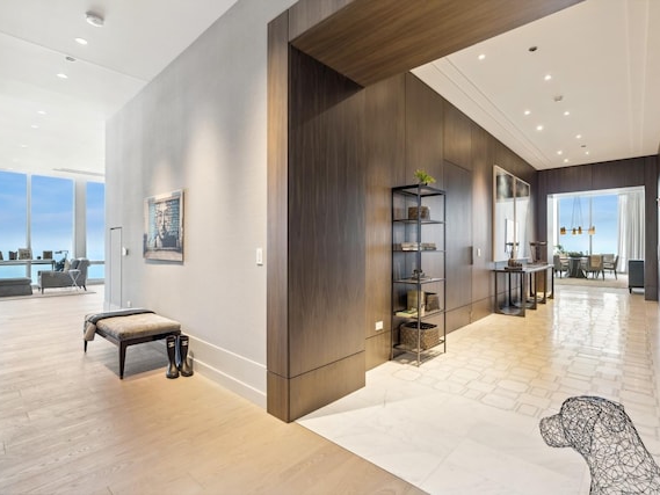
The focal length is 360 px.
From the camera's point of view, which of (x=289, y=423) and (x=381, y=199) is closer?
(x=289, y=423)

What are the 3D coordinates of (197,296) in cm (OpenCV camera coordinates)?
(-138, 51, 375)

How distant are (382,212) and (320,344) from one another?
1712 mm

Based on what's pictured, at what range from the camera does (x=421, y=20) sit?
2290 millimetres

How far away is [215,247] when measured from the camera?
3479 mm

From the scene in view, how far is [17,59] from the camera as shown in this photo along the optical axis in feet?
14.4

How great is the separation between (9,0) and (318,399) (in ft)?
14.8

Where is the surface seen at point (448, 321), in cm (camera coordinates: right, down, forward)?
(172, 108, 512)

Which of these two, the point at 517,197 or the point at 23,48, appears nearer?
the point at 23,48

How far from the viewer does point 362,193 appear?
3219mm

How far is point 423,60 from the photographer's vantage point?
2.83m

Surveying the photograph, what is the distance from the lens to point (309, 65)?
9.08 ft

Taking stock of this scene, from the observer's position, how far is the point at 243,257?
3.13m

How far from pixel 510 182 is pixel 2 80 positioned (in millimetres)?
8768

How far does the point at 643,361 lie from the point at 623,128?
4700 mm

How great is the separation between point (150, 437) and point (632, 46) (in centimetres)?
583

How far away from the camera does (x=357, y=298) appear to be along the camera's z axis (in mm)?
3177

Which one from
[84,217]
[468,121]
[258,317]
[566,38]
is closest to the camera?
[258,317]

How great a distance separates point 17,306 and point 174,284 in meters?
5.94

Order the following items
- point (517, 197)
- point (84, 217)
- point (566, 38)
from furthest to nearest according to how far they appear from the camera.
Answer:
point (84, 217) → point (517, 197) → point (566, 38)

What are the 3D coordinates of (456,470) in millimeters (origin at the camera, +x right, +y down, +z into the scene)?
(722, 1268, 2008)

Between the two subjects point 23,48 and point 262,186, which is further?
point 23,48

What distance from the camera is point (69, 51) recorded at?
4177 millimetres
